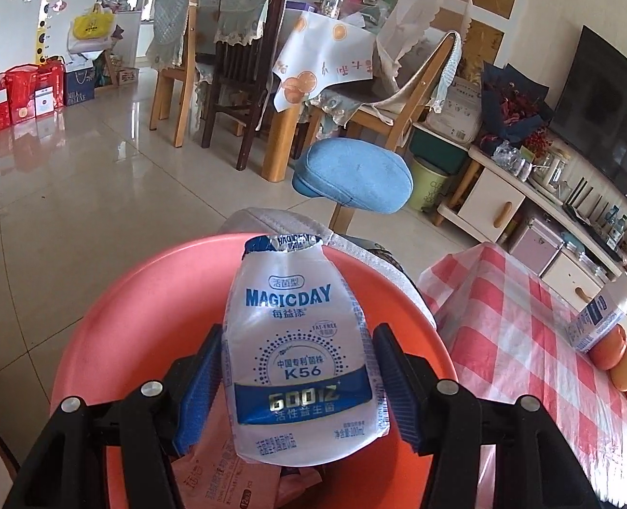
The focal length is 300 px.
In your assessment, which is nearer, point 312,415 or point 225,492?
point 312,415

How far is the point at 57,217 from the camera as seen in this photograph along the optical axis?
2.619 ft

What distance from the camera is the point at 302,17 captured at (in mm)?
829

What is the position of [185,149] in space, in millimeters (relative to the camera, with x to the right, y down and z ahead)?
(-665, -550, 1381)

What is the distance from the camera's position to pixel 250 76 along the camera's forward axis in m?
1.056

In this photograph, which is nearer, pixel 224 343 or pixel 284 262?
pixel 224 343

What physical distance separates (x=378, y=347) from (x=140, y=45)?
12.366 feet

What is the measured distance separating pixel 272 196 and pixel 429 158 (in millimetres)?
809

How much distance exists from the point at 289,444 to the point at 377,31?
1342 mm

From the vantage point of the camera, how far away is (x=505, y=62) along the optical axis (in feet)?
3.488

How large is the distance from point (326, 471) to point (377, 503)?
0.120 meters

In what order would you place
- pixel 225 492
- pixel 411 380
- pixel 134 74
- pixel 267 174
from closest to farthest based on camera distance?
pixel 411 380, pixel 225 492, pixel 267 174, pixel 134 74

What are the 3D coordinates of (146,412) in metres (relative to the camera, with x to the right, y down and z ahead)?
(-0.043, 0.041, 0.060)

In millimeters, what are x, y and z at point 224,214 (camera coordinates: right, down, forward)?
(-328, -148, 1062)

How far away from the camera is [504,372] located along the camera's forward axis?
23.2 centimetres

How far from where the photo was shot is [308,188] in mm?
538

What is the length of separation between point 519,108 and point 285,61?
1.060 m

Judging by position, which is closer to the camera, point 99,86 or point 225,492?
point 225,492

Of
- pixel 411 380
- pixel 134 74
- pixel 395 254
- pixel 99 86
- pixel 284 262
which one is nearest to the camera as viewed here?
pixel 411 380

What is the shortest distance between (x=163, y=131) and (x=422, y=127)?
144.6 cm

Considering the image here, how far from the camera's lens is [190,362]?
8.7cm

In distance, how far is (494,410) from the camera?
68 mm

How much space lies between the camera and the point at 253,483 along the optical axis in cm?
17.8
